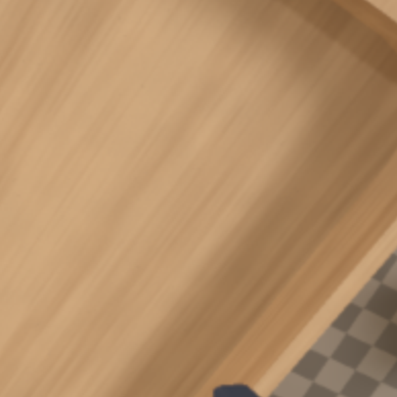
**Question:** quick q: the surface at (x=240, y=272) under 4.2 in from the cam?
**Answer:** No

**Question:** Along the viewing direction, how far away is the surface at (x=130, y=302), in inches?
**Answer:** 10 in

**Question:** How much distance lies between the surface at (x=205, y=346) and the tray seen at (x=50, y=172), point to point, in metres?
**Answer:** 0.09 m

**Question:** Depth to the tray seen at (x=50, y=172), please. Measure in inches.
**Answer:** 10 in

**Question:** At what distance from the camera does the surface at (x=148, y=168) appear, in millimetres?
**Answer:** 249 mm

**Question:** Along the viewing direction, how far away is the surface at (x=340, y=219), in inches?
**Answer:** 10 in

